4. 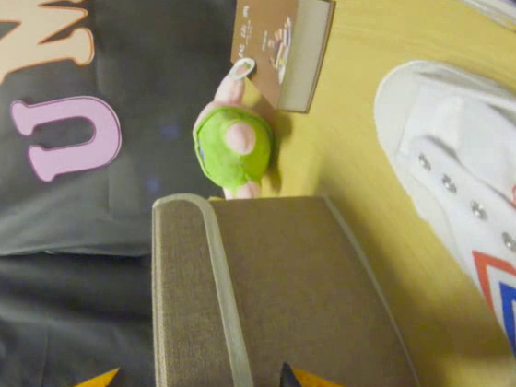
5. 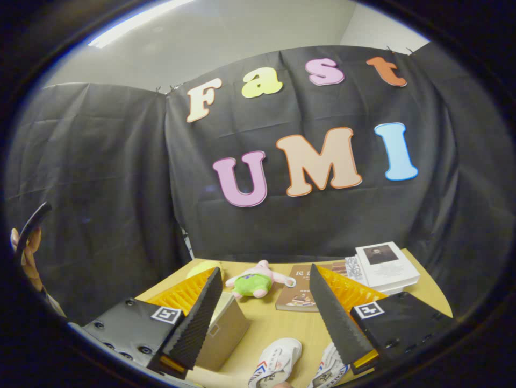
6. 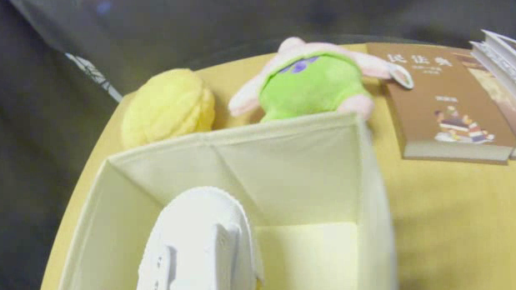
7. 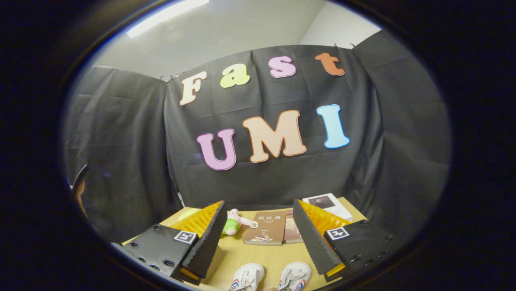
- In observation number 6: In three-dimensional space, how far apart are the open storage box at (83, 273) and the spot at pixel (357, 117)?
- 24.0 cm
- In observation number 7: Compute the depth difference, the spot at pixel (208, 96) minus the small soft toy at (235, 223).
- 53.0 cm
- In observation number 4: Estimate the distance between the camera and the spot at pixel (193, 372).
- 12.4 cm
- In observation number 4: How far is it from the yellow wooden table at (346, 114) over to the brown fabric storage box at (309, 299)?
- 19.8 cm
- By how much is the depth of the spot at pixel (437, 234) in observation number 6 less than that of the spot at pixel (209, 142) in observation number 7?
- 76.9 cm
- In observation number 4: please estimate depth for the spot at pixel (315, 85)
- 32.3 cm
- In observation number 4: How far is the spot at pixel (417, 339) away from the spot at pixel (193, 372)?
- 16.7 cm
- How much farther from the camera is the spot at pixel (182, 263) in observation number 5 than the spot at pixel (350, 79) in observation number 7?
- 33.9 cm
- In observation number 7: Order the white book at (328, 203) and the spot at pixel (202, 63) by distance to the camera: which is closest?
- the white book at (328, 203)
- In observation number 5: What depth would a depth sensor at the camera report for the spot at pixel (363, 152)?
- 74.1 cm
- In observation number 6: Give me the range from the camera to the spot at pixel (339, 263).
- 24.3 cm
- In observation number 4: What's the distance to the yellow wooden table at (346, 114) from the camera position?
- 27.8 cm
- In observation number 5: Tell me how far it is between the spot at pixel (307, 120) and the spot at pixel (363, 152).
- 35.0 cm
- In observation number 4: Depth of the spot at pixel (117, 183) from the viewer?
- 92.5 cm
